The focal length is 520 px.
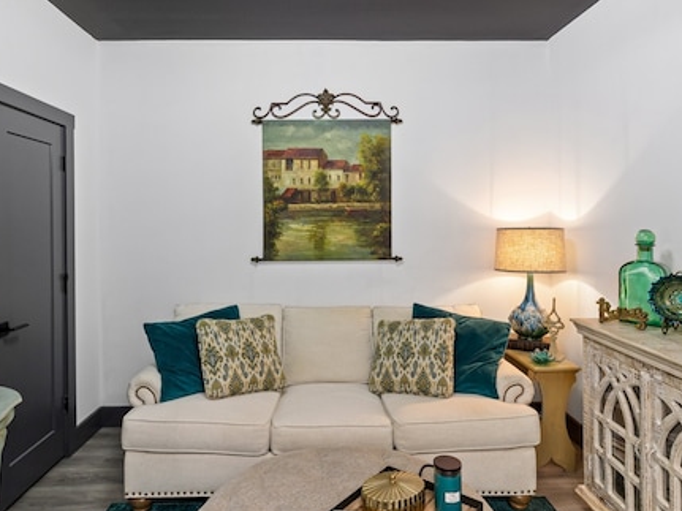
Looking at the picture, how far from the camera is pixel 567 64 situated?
3.46 metres

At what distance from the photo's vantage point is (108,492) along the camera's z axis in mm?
2834

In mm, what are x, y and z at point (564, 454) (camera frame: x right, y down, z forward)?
(1287, 1148, 3070)

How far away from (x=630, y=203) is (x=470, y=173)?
1108mm

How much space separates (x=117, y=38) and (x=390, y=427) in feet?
10.1

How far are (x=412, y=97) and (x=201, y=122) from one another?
1501 millimetres

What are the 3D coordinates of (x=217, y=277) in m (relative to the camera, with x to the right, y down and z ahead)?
(-0.88, 0.15, 3.66)

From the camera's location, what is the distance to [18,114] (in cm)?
269

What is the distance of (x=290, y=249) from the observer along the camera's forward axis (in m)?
3.66

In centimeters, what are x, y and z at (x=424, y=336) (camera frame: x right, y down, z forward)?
(47, 45, 297)

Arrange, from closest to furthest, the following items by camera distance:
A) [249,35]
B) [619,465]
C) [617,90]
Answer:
[619,465], [617,90], [249,35]

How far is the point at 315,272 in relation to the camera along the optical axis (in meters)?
3.70

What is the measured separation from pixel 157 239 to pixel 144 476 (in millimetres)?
1626

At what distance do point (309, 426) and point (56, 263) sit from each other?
1825 mm

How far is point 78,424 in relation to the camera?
132 inches

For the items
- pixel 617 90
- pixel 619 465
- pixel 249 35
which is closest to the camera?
pixel 619 465

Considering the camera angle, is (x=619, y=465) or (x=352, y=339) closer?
(x=619, y=465)

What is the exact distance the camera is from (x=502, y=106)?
3.69 meters

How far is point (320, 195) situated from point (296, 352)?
1.10 meters

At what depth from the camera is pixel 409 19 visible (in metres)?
3.22

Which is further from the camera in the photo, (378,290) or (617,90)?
(378,290)

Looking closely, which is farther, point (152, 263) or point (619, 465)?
point (152, 263)

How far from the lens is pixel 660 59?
2554mm
